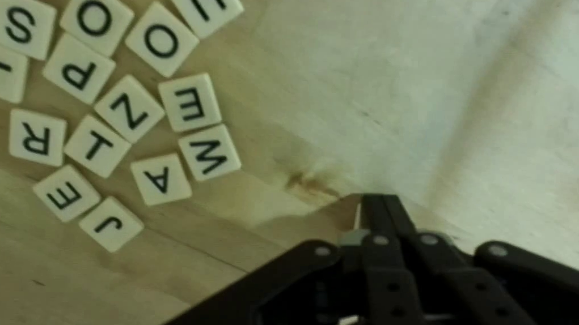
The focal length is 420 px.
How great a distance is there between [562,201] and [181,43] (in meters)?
0.166

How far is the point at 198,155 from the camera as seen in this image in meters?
0.160

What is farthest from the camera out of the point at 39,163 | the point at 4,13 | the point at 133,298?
the point at 133,298

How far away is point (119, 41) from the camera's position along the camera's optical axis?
14.8 cm

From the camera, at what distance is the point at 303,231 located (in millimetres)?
176

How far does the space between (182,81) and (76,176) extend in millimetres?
57

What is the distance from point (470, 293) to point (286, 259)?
1.88 inches

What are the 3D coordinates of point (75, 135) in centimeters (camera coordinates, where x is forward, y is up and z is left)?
(15.7, 1.0, 7.9)

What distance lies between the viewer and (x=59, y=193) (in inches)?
6.50

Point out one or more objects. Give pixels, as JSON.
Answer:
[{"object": "pale tile", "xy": [357, 215]}]

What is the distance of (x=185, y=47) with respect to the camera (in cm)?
14.7

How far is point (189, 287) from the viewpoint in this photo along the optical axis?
18.6cm

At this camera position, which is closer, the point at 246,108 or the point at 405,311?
the point at 405,311

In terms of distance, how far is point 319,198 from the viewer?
0.561 feet

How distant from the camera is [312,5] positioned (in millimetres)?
146

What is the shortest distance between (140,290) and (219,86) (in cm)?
9.9

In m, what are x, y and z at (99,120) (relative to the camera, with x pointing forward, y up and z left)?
(0.156, 0.015, 0.070)

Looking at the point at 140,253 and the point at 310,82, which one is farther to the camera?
the point at 140,253
